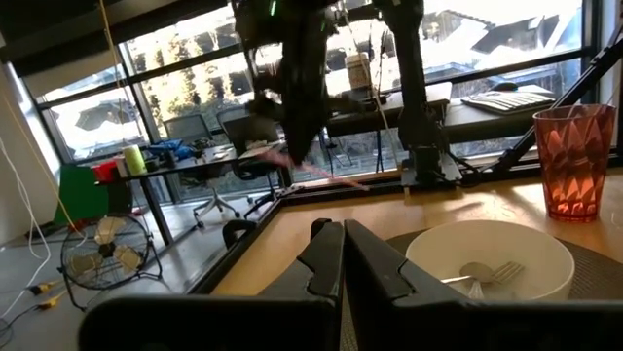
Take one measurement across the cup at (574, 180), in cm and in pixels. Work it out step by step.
Actual span ≈ 17.5 cm
Edges: (574, 105), (574, 221)
Span in pixels = 221 - 105 = 116 px
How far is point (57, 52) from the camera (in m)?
3.817
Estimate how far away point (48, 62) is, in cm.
388.4
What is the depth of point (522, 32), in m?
2.688
